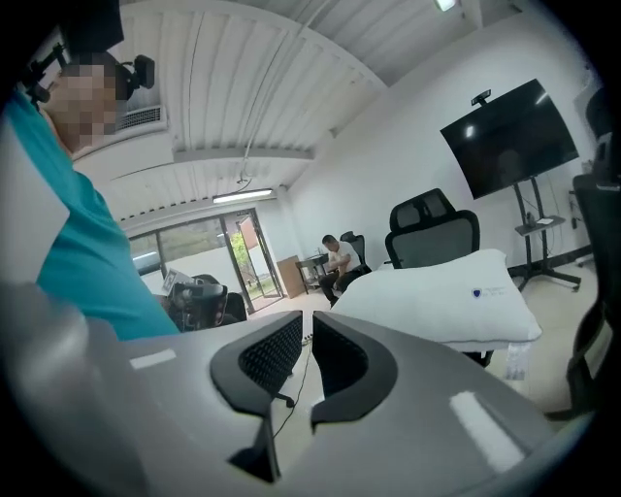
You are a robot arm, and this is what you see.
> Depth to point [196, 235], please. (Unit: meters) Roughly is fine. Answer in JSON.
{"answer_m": 3.0}
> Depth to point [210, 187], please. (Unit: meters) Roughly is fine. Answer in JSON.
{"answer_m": 2.5}
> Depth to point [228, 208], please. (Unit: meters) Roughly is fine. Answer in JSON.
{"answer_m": 3.4}
